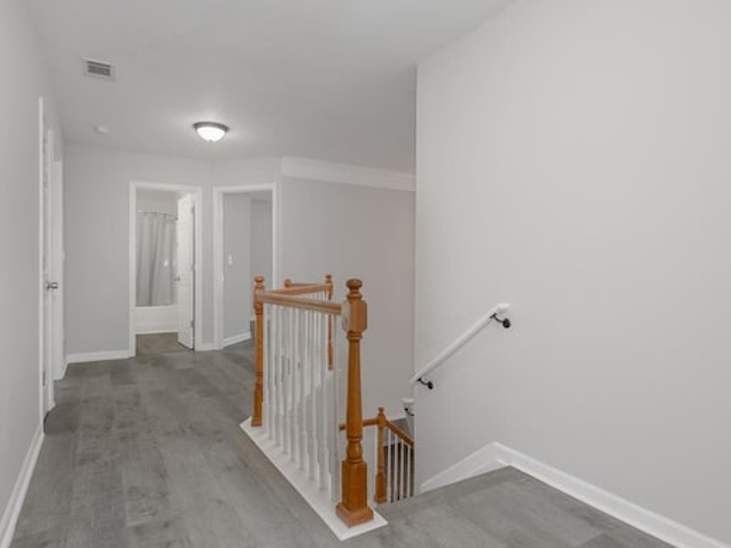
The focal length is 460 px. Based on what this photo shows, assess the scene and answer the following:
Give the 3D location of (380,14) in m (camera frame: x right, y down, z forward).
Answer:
(0.08, -1.39, 2.47)

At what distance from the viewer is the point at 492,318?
2.46 metres

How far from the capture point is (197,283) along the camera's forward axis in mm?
5853

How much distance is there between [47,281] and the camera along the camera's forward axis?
128 inches

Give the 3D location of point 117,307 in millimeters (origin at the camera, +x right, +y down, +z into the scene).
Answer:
(-2859, 382, 5281)

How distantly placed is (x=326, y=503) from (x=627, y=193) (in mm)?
1834

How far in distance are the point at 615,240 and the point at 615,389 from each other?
62 centimetres

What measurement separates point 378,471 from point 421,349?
5.77 ft

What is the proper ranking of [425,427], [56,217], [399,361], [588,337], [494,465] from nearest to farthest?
[588,337]
[494,465]
[425,427]
[56,217]
[399,361]

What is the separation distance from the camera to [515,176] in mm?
2360

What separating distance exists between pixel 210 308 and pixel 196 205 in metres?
1.32

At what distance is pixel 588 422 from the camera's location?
2.03 m

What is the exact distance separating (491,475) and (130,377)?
11.8 feet

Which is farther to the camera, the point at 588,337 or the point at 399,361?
the point at 399,361

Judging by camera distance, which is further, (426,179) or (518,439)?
(426,179)

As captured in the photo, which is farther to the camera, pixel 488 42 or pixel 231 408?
pixel 231 408

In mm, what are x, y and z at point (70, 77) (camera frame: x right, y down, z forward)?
(-2087, -1388, 3256)

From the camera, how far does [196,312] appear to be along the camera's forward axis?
230 inches

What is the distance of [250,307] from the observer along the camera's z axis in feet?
26.4

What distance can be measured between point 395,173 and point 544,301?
4.52m

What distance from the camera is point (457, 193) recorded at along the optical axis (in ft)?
8.97

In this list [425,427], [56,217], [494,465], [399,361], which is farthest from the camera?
[399,361]

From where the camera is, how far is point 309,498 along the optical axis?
6.85ft
